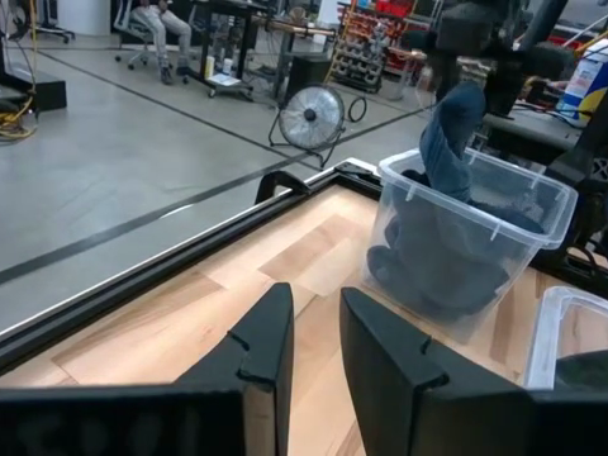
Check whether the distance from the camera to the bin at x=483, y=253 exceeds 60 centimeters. No.
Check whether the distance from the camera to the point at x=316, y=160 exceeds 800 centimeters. No.
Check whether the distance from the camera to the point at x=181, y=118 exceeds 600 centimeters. No.
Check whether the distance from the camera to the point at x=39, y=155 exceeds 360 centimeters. No.
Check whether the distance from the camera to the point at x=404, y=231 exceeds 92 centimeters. No.
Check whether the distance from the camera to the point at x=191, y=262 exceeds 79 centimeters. No.
